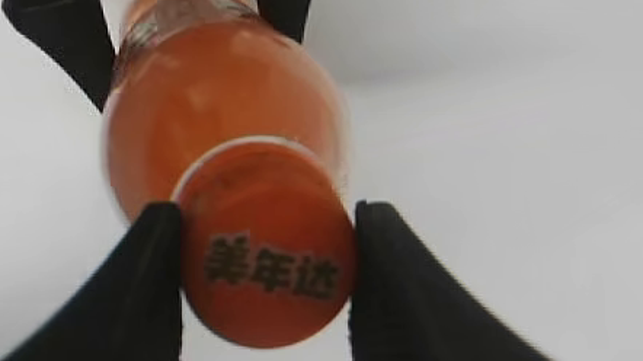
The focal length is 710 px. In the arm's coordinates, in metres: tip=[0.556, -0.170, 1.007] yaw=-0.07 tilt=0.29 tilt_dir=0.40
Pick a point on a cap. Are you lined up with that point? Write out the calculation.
Cap: pixel (264, 264)
Where the gripper would land: (270, 263)
Offset right in the image ≈ -0.005 m
Offset up in the image ≈ 0.008 m
Image right, in the arm's axes = (cos(yaw), sin(yaw)) = (cos(-0.07), sin(-0.07)) = (0.998, -0.070)
Image up, in the arm's axes = (-sin(yaw), cos(yaw)) = (0.070, 0.998)
Move = offset right × image right + offset up × image up = -0.005 × (0.998, -0.070) + 0.008 × (0.070, 0.998) = (-0.004, 0.008) m
Target = tip + move = (0.556, -0.170) + (-0.004, 0.008) = (0.552, -0.162) m
Length of the move = √((-0.004)² + 0.008²) = 0.009 m
Lined up (within 0.02 m)? 0.009 < 0.02, so yes
